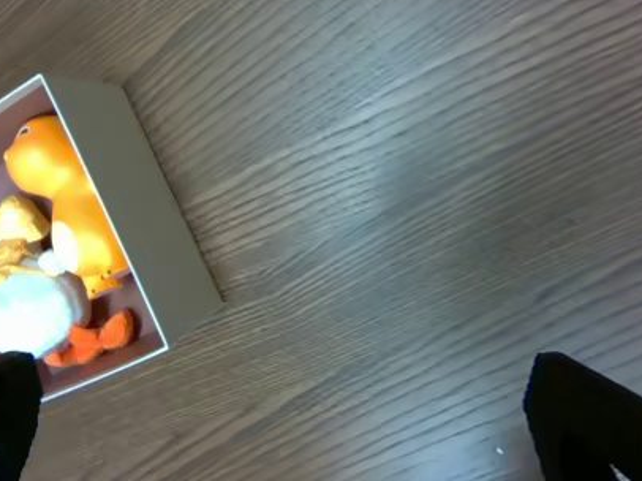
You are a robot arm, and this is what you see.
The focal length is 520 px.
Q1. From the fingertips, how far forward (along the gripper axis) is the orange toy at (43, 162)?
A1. ~26.5 centimeters

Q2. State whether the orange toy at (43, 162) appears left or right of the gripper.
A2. left

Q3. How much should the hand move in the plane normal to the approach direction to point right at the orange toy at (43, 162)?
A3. 16.5 centimeters left, 5.8 centimeters down

